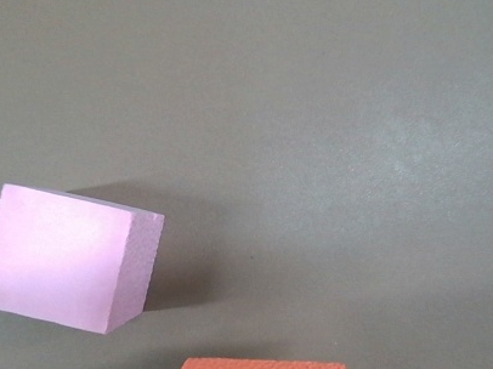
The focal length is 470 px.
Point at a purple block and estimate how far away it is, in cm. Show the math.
Pixel: (71, 259)
Edges: (56, 322), (84, 197)
Size in the image = √((84 − 56)² + (322 − 197)²) = 128 px
Real size ≈ 5.9 cm
Distance = focal length × real size ÷ size in the image = 470 × 5.9 ÷ 128 = 21.7 cm
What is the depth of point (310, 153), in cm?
27.5
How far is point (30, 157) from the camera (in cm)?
27.4
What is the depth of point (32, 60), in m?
0.273
